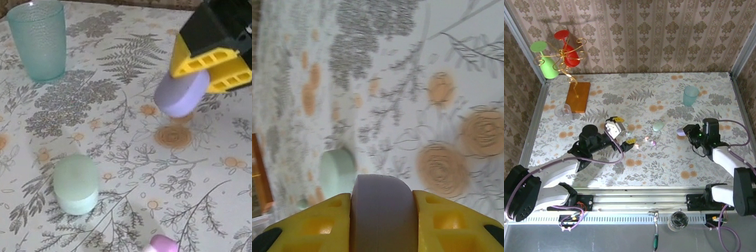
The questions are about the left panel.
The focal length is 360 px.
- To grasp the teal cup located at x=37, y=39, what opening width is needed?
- The teal cup located at x=37, y=39: about 7.0 centimeters.
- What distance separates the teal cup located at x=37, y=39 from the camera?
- 45.9 centimeters, roughly.
